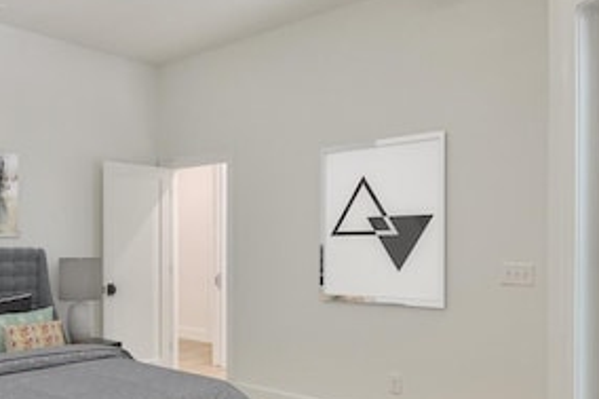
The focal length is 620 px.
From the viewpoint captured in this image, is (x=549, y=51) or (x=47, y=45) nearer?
(x=549, y=51)

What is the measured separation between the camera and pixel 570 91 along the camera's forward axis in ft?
11.0

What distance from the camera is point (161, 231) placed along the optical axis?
591 centimetres

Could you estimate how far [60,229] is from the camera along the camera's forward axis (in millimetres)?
5044

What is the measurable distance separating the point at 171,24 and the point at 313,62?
1162mm

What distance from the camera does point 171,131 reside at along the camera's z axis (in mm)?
5937

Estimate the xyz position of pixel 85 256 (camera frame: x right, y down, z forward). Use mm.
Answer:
(-1917, 506, 5247)

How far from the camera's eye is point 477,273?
418cm

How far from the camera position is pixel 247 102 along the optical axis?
539cm

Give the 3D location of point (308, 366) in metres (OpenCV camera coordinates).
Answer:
(0.05, 1.32, 4.88)

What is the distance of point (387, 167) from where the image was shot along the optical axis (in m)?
4.60

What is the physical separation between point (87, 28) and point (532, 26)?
126 inches

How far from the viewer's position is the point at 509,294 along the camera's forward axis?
13.3 ft

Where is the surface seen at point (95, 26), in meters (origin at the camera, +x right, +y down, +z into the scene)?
(-1.65, -1.39, 4.89)

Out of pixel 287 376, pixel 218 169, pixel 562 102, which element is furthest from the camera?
pixel 218 169

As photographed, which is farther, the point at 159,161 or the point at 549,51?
the point at 159,161

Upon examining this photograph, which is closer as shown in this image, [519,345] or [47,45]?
[519,345]

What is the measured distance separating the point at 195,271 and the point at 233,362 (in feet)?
11.6

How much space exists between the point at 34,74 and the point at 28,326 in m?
2.18

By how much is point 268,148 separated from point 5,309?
2.47 meters

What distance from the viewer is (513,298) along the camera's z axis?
4038 mm

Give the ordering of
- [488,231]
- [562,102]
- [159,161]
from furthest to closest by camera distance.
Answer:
[159,161]
[488,231]
[562,102]

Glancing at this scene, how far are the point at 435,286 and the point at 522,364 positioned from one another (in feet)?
2.29
